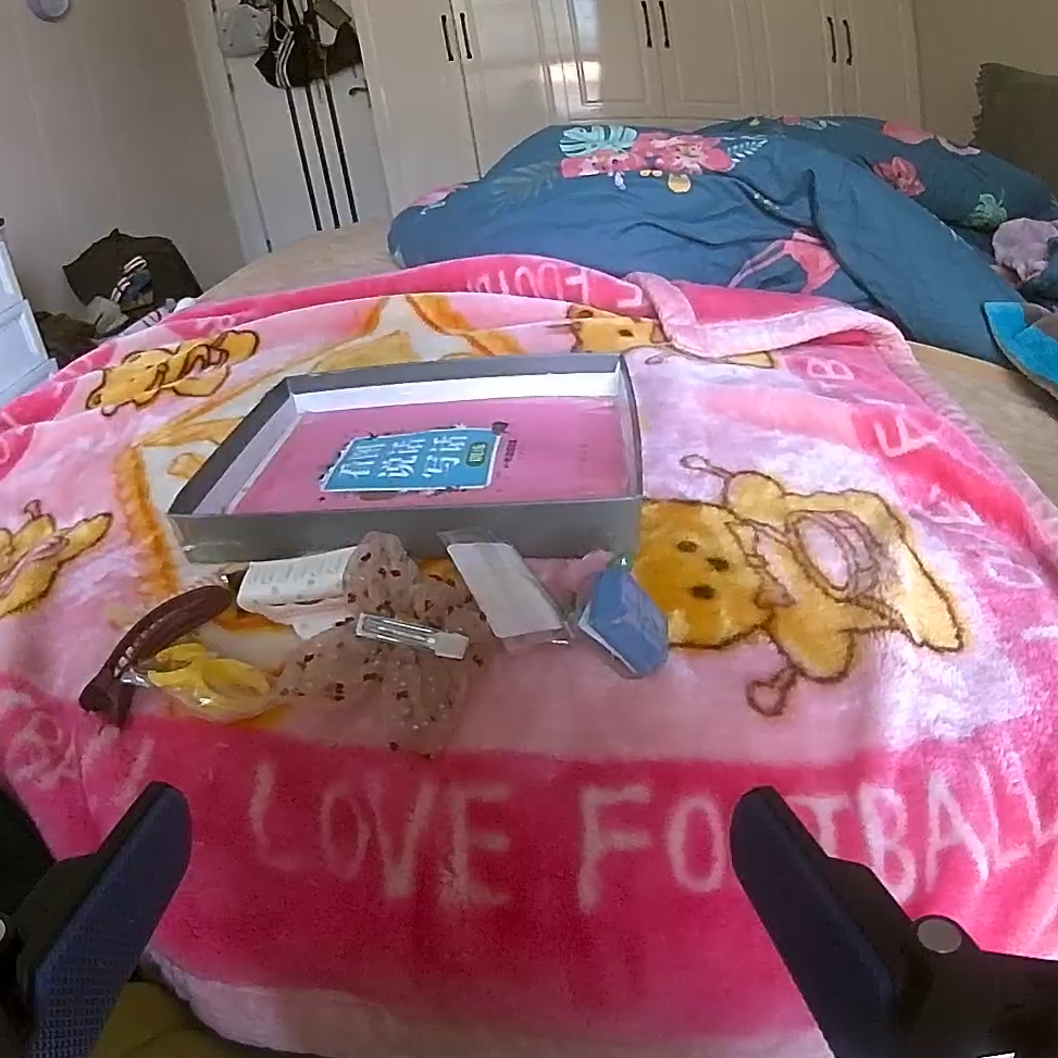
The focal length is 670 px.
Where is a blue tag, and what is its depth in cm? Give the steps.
Pixel: (445, 459)
Edge pixels: (331, 466), (495, 456)
Span in the image = √((495 − 331)² + (466 − 456)²) = 164 px
Physical span ≈ 12.5 cm
Distance from the camera = focal length × physical span ÷ span in the image = 670 × 12.5 ÷ 164 = 51.1 cm
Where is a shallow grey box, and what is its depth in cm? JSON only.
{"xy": [542, 527], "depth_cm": 37.1}
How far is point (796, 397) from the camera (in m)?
0.458
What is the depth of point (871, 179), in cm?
54.1
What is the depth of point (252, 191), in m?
2.981
